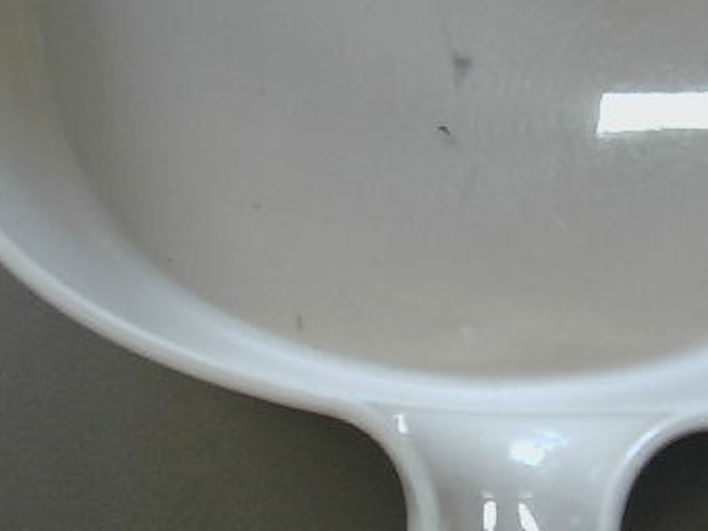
Work out how far point x=7, y=11 is from the camera's viewpoint.
a) 0.595 m
b) 0.301 m
c) 0.214 m
d) 0.423 m
-> c) 0.214 m
Say the depth of point x=256, y=303.
a) 0.020 m
b) 0.094 m
c) 0.043 m
d) 0.206 m
-> d) 0.206 m
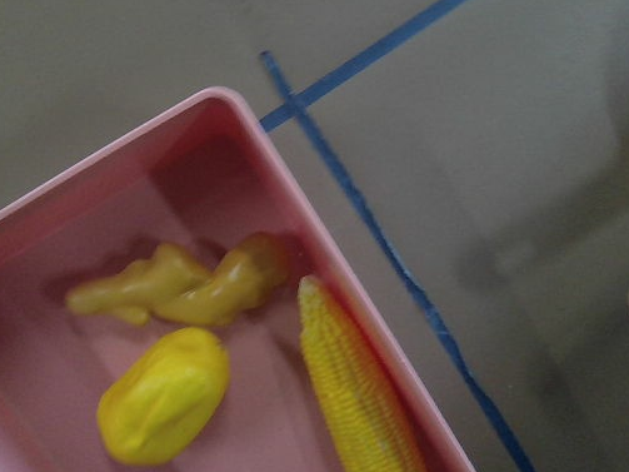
Work out how far point x=126, y=212 is from the camera's viewpoint.
a) 0.256 m
b) 0.362 m
-> b) 0.362 m
Say the depth of point x=359, y=407.
a) 0.330 m
b) 1.489 m
c) 3.165 m
d) 0.701 m
-> a) 0.330 m
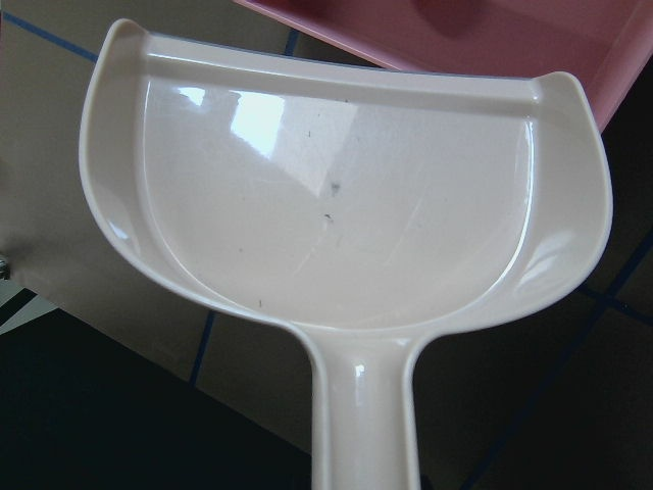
Work out how far point x=536, y=340 is from the camera's viewpoint.
a) 0.355 m
b) 0.498 m
c) 0.699 m
-> b) 0.498 m
Say the depth of point x=391, y=438.
a) 0.069 m
b) 0.035 m
c) 0.135 m
d) 0.018 m
-> c) 0.135 m
